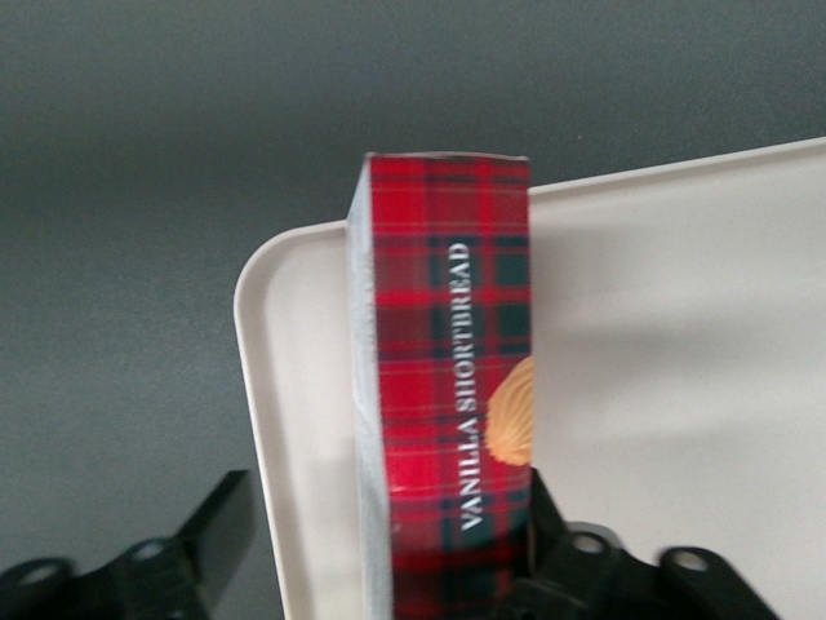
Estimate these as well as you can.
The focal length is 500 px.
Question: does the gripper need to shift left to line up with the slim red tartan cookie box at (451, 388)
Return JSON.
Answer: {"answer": false}

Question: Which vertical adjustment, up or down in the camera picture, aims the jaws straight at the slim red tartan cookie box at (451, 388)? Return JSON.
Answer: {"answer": "up"}

